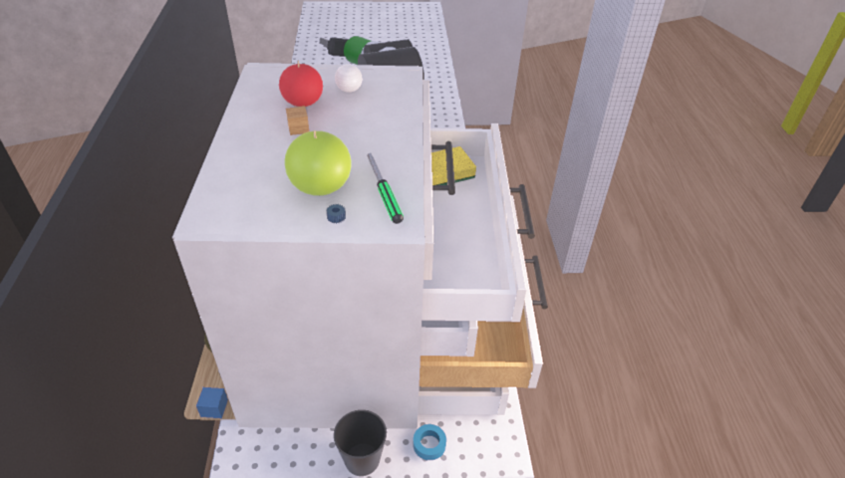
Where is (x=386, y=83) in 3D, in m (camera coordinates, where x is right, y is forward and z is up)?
(-0.060, 1.008, 0.256)

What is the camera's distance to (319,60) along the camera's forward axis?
76.77 inches

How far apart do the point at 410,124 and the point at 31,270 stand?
0.65m

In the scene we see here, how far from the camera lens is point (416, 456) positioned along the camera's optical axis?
0.99m

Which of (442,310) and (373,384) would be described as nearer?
(442,310)

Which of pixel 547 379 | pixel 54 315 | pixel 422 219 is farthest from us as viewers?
pixel 547 379

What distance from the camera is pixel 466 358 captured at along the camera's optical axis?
40.04 inches

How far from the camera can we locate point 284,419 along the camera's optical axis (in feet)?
3.31

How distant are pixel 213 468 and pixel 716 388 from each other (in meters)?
1.82

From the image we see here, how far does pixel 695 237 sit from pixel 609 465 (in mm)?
1234

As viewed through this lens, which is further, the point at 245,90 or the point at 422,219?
the point at 245,90

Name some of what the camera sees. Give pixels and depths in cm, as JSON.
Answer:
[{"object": "ball", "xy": [348, 78], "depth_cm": 95.3}, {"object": "cube", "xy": [297, 120], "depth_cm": 87.9}]

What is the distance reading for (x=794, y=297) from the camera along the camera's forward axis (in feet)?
8.15

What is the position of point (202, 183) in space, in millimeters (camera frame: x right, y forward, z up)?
(-288, 806, 73)

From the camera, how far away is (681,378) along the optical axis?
218.6 cm

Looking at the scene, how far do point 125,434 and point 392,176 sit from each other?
36.62 inches

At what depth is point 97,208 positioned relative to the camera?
121.9 cm

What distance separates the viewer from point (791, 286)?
252.9cm
